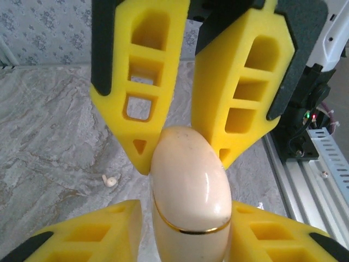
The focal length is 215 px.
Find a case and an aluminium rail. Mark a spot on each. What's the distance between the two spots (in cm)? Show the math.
Case: pixel (188, 191), depth ≈ 6.1 cm
Aluminium rail: pixel (316, 164), depth ≈ 38.7 cm
Difference in the image plane ≈ 26.1 cm
Depth difference = 38.7 - 6.1 = 32.6 cm
Distance = √(difference in the image plane² + depth difference²) = √(26.1² + 32.6²) = 41.8 cm
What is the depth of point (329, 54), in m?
0.291
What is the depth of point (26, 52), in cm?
66.5
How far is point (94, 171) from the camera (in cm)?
38.6
